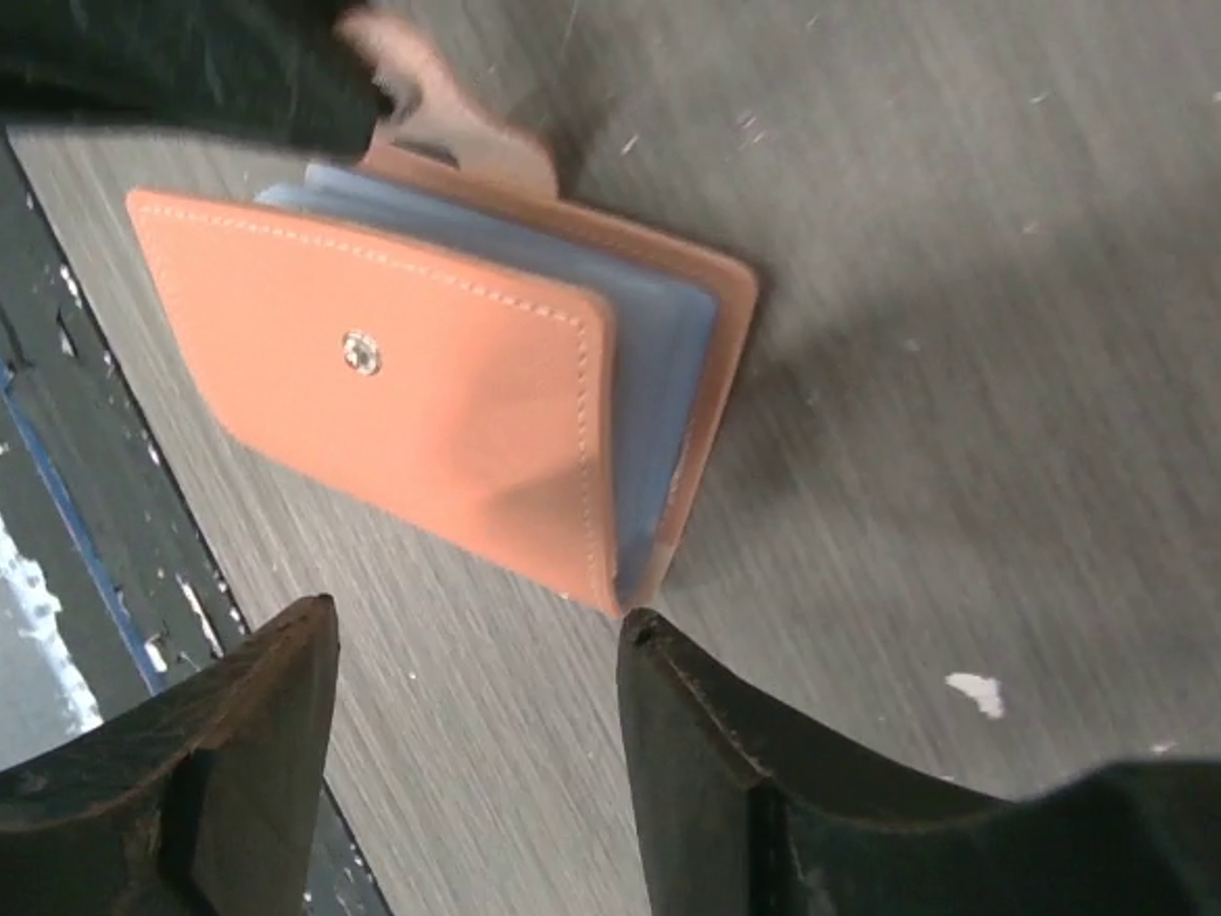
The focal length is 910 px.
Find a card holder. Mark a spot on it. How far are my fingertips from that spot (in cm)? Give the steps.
Where the fingertips would meet: at (473, 622), depth ≈ 14.9 cm
Card holder: at (462, 343), depth ≈ 15.0 cm
Ahead = object depth - fingertip depth = 15.0 - 14.9 = 0.1 cm
Right of the fingertips ≈ -0.2 cm
Down from the fingertips ≈ -4.6 cm
Straight-line distance = √(ahead² + right² + down²) = √(0.1² + (-0.2)² + (-4.6)²) = 4.6 cm
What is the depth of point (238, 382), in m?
0.200
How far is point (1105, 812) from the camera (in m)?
0.037
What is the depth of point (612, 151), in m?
0.166
